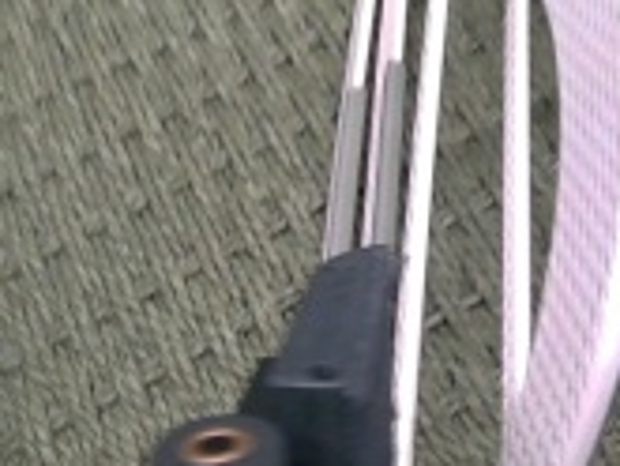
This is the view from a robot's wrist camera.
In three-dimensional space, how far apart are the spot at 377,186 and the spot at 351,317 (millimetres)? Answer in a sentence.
The spot at 377,186 and the spot at 351,317 sit about 147 millimetres from each other.

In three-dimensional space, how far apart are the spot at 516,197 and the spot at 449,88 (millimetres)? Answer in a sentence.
The spot at 516,197 and the spot at 449,88 sit about 44 millimetres from each other.

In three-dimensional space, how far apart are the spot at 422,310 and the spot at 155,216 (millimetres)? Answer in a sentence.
The spot at 422,310 and the spot at 155,216 sit about 81 millimetres from each other.

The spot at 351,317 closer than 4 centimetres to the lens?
No.

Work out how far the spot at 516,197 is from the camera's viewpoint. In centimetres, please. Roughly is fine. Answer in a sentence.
Looking through the camera, the spot at 516,197 is about 22 centimetres away.

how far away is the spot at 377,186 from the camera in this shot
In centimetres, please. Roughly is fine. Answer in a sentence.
The spot at 377,186 has a depth from the camera of 23 centimetres.

